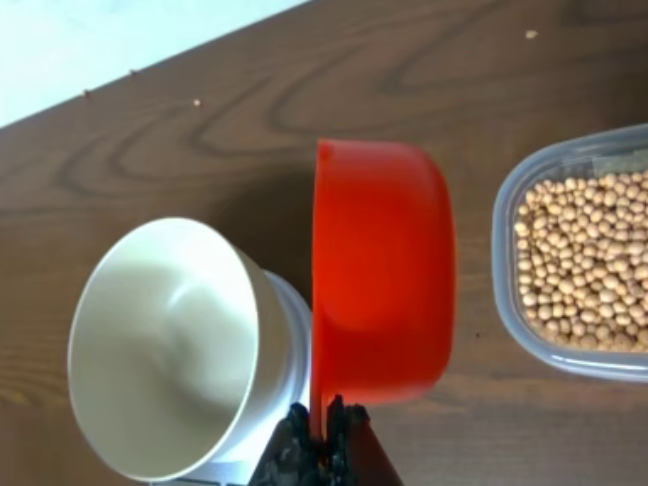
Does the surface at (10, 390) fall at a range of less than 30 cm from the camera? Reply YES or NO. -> NO
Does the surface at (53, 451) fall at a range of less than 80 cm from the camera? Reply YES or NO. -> YES
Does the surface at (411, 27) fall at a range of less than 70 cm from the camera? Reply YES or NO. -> YES
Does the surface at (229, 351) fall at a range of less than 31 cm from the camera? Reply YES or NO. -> NO
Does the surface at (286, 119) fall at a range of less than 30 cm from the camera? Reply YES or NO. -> NO
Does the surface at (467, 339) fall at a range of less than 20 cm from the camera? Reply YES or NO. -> NO
